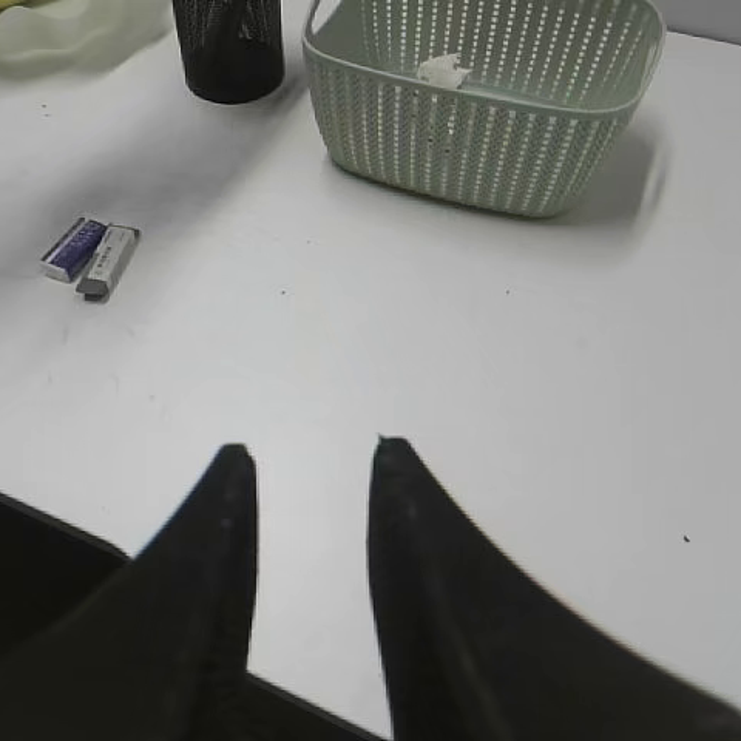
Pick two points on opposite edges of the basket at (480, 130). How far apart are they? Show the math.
Real size ≈ 18.8 cm
Opposite edges: (314, 108), (635, 108)
Size in pixels = 635 - 314 = 321 px
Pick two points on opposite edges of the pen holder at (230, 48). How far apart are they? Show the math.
Real size ≈ 7.5 cm
Opposite edges: (181, 52), (283, 52)
Size in pixels = 283 - 181 = 102 px
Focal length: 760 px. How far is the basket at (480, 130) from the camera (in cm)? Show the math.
Distance from the camera = focal length · real size / size in pixels = 760 · 18.8 / 321 = 44.5 cm
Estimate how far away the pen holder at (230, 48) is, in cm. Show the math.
Distance from the camera = focal length · real size / size in pixels = 760 · 7.5 / 102 = 55.9 cm
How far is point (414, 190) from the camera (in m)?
0.50
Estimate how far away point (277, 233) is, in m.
0.48
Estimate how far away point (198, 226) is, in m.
0.48
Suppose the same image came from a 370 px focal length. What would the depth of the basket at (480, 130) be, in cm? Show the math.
Distance from the camera = focal length · real size / size in pixels = 370 · 18.8 / 321 = 21.7 cm
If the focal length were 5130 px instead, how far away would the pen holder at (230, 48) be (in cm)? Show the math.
Distance from the camera = focal length · real size / size in pixels = 5130 · 7.5 / 102 = 377.2 cm
